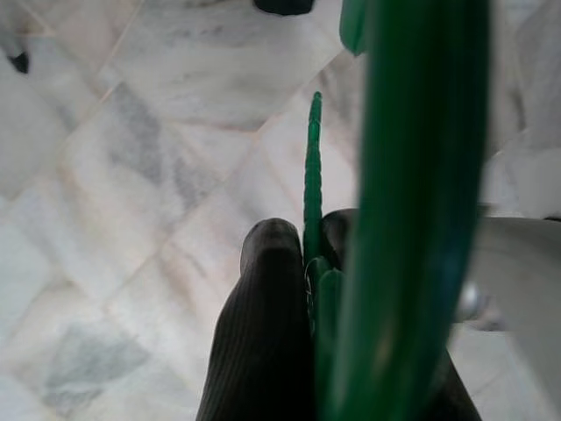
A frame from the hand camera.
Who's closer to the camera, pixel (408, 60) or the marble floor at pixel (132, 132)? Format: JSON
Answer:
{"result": "pixel (408, 60)"}
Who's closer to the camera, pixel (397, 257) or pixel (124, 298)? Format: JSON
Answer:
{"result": "pixel (397, 257)"}
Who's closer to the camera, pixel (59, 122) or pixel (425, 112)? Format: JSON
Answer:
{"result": "pixel (425, 112)"}
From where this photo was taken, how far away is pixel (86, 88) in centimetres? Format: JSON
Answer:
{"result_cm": 66.6}
